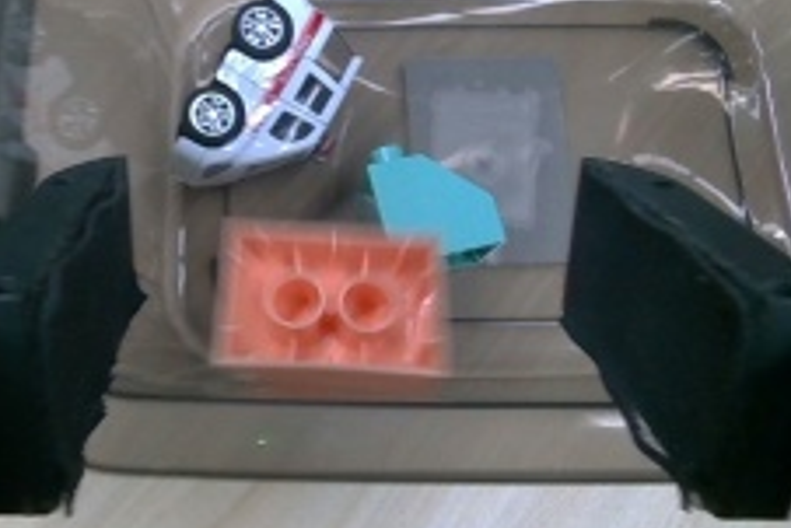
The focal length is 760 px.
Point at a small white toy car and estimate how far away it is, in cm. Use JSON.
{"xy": [257, 113], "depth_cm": 20.8}
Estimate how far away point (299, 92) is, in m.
0.212
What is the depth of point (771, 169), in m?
0.246
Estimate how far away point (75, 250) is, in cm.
8.0
